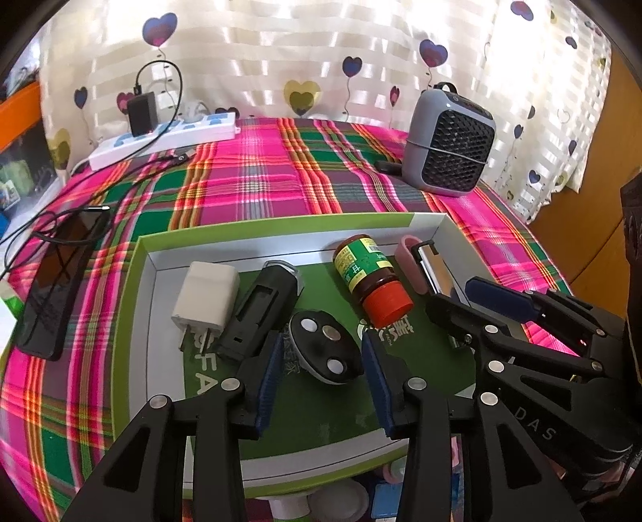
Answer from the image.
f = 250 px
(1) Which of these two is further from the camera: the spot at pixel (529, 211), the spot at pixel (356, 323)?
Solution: The spot at pixel (529, 211) is further away.
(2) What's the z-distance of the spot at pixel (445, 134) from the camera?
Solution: It's roughly 8.3 inches from the lens.
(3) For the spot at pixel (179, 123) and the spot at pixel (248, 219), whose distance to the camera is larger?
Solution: The spot at pixel (179, 123).
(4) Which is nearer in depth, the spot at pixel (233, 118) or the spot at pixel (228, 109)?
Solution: The spot at pixel (233, 118), by the look of it.
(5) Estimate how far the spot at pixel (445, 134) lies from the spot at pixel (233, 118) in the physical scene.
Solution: That's roughly 11.6 inches.
